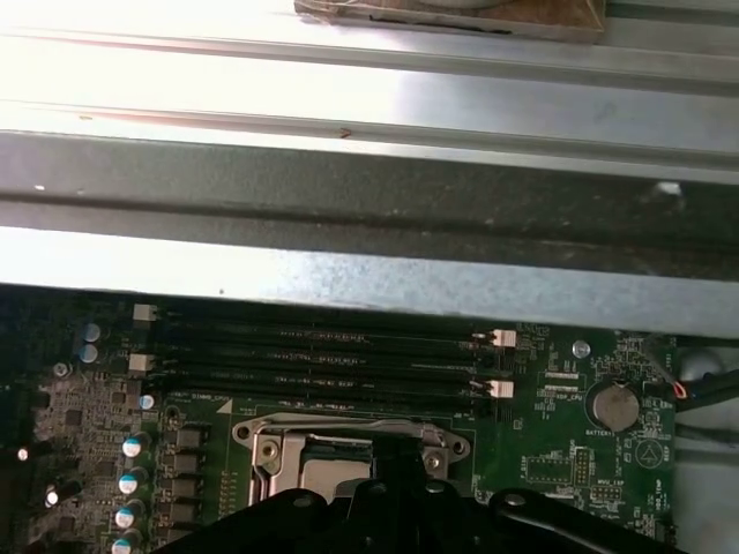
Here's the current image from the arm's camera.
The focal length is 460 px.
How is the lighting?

It is uneven, with bright glare washing out the upper left and darker shadows over the board.

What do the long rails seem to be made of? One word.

Metal

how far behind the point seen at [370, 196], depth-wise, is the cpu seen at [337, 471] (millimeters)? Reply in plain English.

The depth of the cpu seen at [337, 471] exceeds that of the point seen at [370, 196] by 136 millimeters.

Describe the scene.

A green circuit board with a processor socket, memory slots and a coin battery lies in the lower part of the view. Shiny grey metal rails cross the upper part, with a brown block at the top edge. Black gripper fingers reach in from the bottom.

